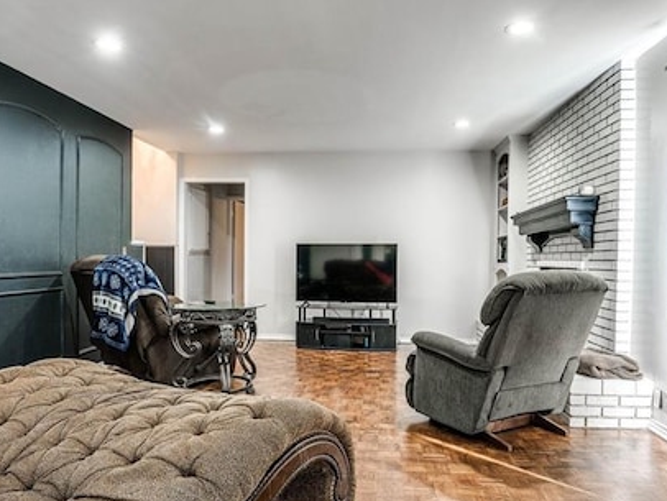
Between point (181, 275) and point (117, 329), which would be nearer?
point (117, 329)

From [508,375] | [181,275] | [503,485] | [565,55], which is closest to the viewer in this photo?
[503,485]

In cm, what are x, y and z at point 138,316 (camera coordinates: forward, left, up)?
(327, 129, -44)

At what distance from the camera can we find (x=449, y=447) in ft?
8.90

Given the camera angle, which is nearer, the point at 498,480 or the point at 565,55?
the point at 498,480

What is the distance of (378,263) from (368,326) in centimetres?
78

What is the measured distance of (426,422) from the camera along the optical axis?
311 centimetres

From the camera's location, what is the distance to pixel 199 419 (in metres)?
1.38

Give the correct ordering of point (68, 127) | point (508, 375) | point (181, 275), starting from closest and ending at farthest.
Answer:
point (508, 375), point (68, 127), point (181, 275)

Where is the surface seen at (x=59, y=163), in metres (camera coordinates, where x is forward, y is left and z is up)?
(4.15, 2.28, 0.72)

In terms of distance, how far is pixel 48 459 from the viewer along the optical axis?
1.21 m

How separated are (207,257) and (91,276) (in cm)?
364

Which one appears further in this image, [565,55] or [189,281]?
[189,281]

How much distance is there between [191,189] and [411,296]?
3221 mm

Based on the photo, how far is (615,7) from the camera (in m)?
2.59

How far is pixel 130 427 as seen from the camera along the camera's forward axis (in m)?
1.35

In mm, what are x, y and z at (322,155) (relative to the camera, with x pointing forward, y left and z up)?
(6316, 137, 1203)

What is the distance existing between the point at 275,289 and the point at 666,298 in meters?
4.37

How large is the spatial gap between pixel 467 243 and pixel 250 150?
2.95m

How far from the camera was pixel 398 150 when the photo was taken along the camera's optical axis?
6.15 metres

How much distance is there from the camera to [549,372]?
284cm

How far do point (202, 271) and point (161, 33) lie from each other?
4506mm

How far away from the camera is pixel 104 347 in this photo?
3431 mm
